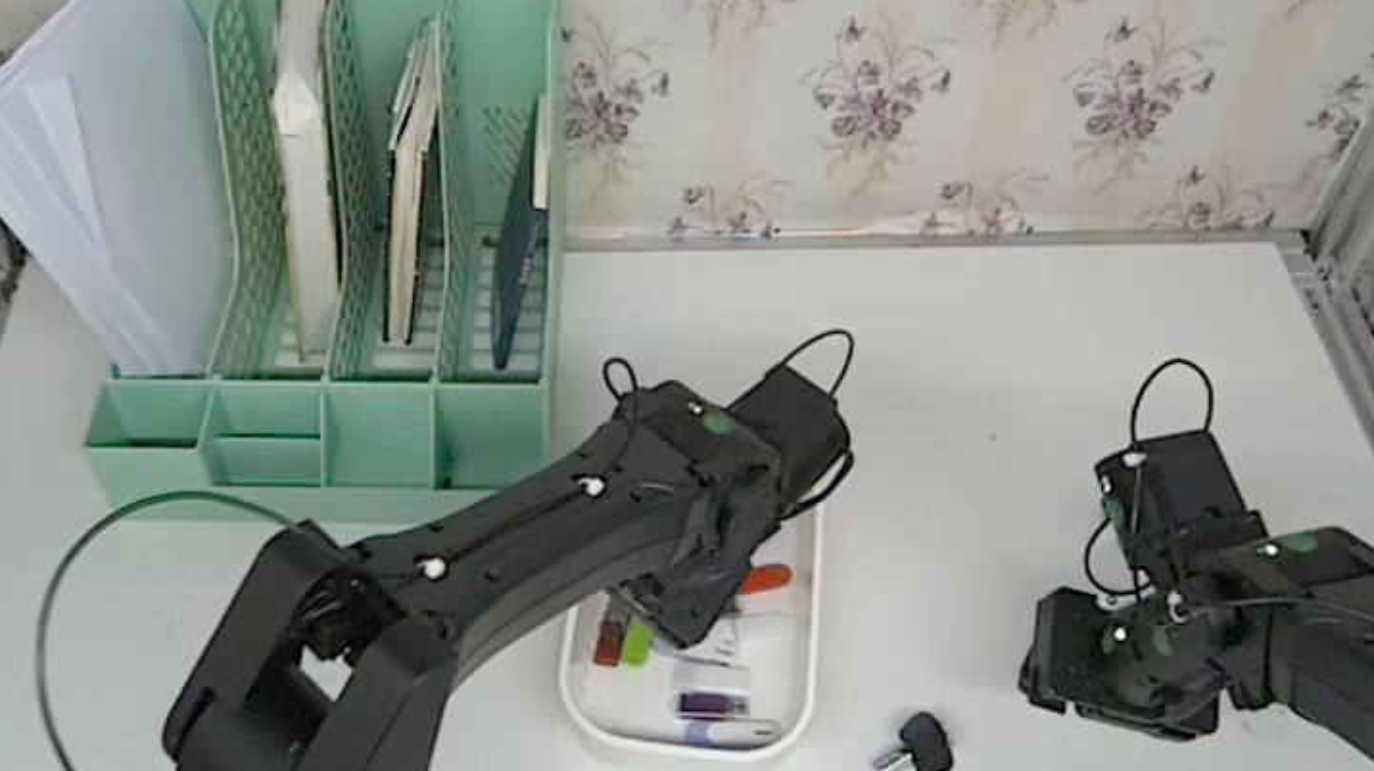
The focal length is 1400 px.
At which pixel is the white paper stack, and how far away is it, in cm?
(100, 148), 96.5 cm
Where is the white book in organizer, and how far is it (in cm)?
(300, 104), 94.5 cm
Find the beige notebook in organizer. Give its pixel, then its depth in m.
(425, 81), 1.041 m
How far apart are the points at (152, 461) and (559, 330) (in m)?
0.346
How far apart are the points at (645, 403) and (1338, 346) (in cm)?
78.2
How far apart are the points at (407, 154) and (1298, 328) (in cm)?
76.4
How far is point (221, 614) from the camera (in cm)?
55.8
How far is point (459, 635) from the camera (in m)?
0.550
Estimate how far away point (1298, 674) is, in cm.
60.6
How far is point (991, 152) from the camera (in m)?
1.225
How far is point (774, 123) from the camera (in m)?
1.189
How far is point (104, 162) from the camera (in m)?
0.969
